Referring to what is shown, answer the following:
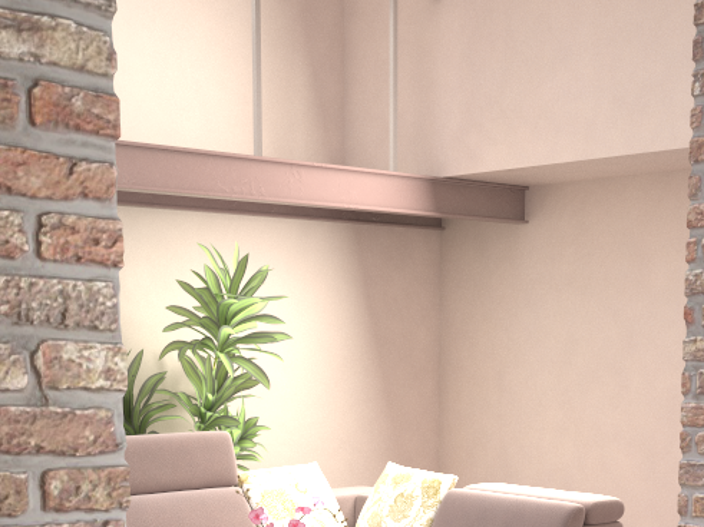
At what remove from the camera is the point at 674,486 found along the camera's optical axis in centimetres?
674

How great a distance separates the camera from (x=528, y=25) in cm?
679

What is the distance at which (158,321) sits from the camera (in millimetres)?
6881

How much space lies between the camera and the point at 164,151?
6131 mm

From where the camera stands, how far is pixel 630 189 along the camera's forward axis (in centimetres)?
709

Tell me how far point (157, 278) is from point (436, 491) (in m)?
1.95

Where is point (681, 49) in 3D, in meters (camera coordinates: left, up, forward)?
(-1.48, 0.94, 6.06)

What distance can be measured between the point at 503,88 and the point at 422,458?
2.40 m

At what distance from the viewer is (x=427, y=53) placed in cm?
734

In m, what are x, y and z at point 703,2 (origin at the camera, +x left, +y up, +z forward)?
(-0.83, 0.60, 3.19)

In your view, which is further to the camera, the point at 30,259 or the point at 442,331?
the point at 442,331

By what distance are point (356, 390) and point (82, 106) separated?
6087 mm

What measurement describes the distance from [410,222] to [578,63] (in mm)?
1822

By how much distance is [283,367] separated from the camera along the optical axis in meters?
7.38

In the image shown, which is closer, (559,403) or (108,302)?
(108,302)

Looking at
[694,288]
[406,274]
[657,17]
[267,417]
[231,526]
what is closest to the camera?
[694,288]

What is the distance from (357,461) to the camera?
7.70 metres

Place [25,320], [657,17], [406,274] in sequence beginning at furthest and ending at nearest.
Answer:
[406,274]
[657,17]
[25,320]

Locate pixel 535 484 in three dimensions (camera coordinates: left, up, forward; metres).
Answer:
(-1.07, -1.29, 7.49)

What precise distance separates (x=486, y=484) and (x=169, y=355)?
1922mm

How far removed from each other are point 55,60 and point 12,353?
1.19 feet

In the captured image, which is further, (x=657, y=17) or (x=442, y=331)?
(x=442, y=331)

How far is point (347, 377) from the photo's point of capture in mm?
7682
